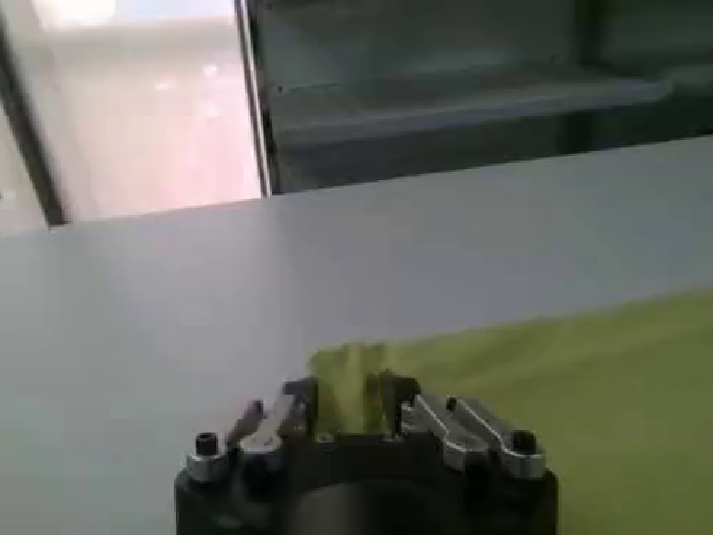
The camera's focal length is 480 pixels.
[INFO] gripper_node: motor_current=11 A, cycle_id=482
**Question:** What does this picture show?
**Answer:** A black and silver robot gripper holds the corner of a yellow-green cloth on a pale grey table, with shelving and a bright pane in the background.

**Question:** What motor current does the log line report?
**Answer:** The log line reports a motor current of 11 A.

**Question:** Is point 249,279 nearer to the point the photo was taken from than point 648,355? True or false?
**Answer:** False

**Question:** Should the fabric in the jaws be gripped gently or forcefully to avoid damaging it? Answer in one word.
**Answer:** Gently

**Question:** Between the green cloth near 610,393 and point 249,279, what's the distance (mm)?
**Answer:** 218 millimetres

